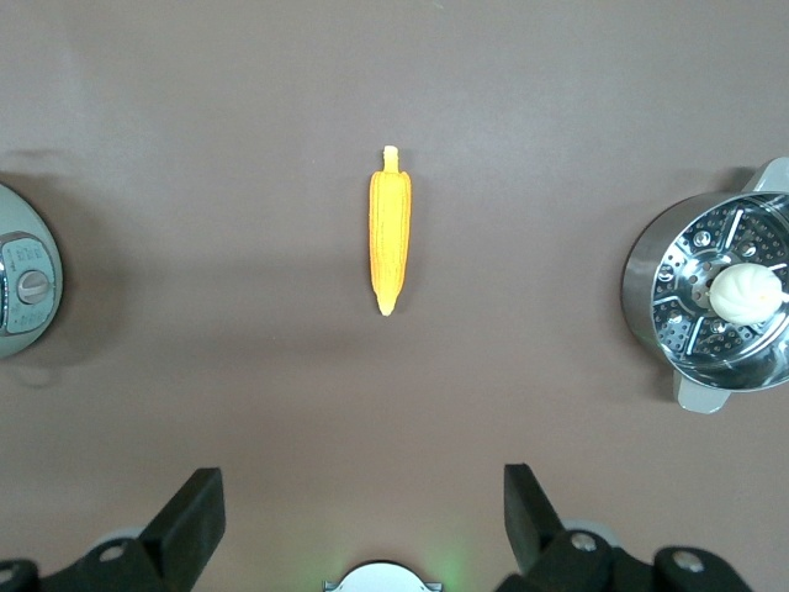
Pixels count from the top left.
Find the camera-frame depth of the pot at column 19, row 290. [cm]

Looks like 54.3 centimeters.

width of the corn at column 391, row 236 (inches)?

It's about 2.0 inches across.

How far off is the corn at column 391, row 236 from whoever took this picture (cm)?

It's roughly 57.6 centimeters from the lens.

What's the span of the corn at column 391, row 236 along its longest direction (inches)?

Best guess, 8.3 inches.

